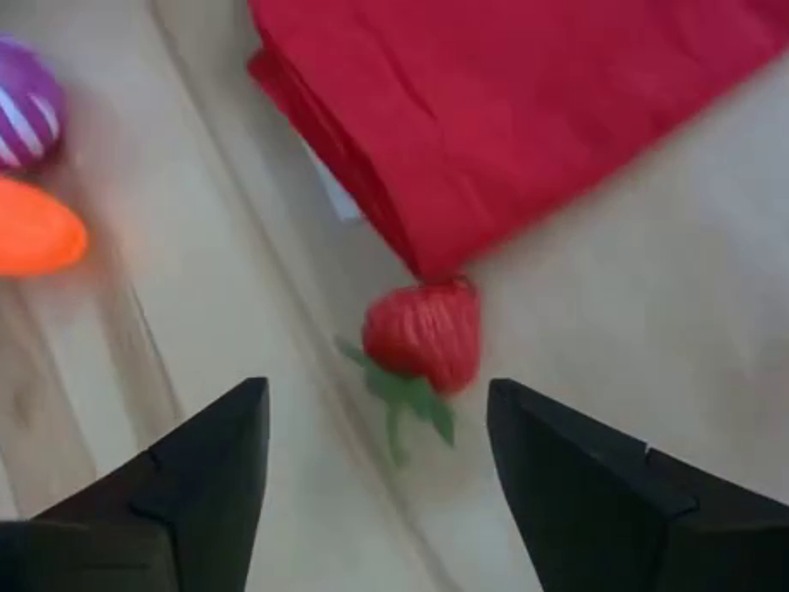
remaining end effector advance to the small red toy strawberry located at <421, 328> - 4 cm
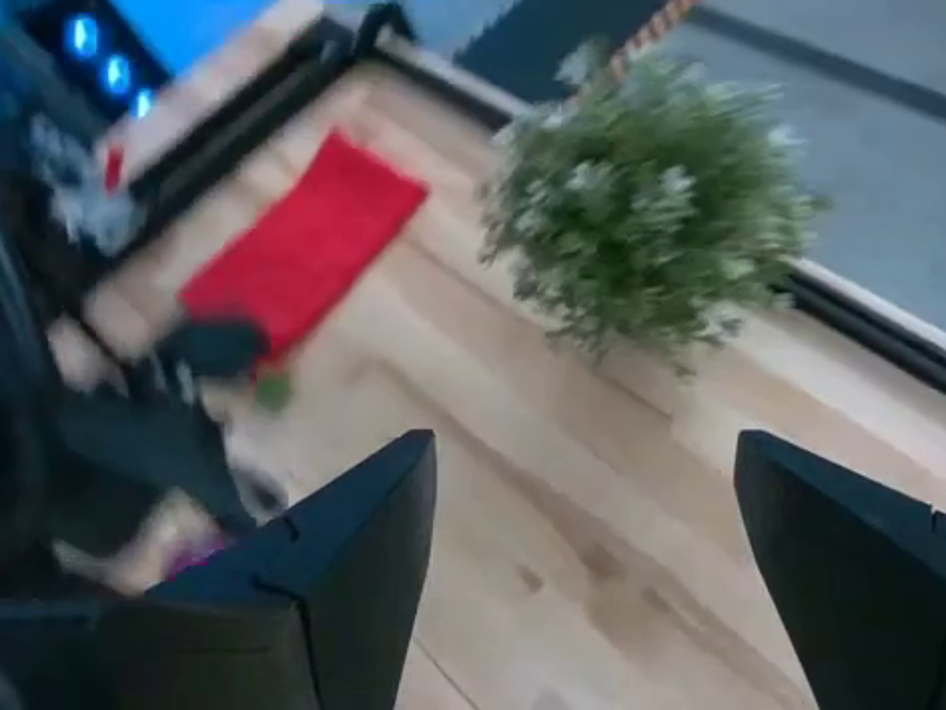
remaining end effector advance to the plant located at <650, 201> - 24 cm
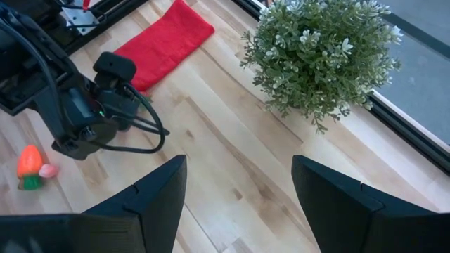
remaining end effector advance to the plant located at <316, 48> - 18 cm
